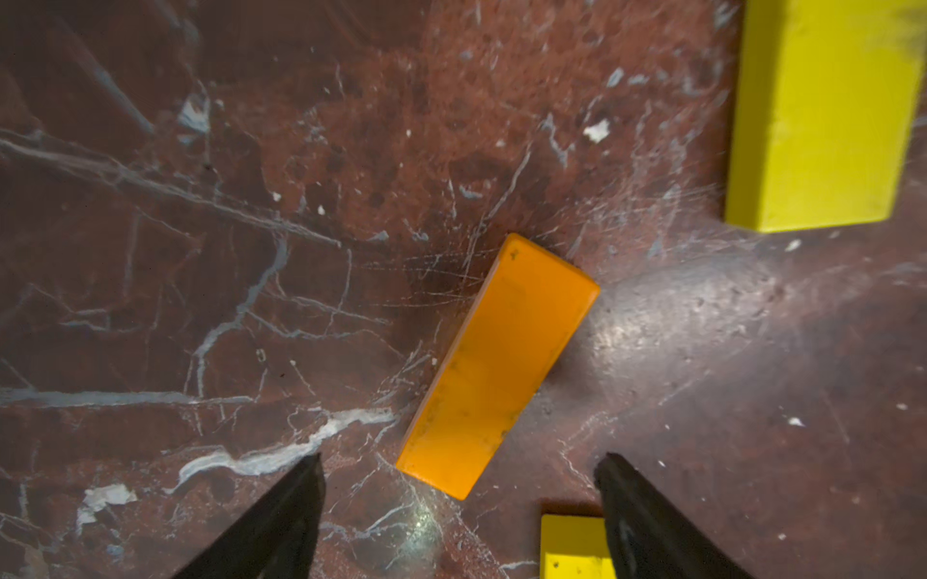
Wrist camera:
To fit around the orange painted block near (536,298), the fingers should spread 1.2 in.
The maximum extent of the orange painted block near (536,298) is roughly 3.4 in.
